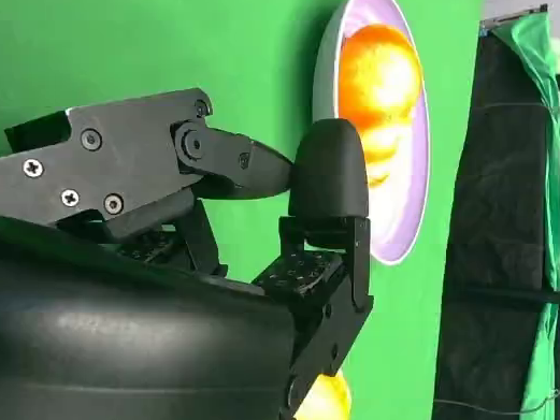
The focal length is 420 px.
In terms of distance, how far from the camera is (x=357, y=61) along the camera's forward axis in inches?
10.91

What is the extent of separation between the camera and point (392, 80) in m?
0.28

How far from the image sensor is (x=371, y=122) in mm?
285

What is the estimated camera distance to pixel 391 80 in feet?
0.92

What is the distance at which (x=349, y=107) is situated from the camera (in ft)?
0.92

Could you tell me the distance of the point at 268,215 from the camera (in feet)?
0.86

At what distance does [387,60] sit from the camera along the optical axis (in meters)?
0.28

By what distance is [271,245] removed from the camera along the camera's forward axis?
0.27 m
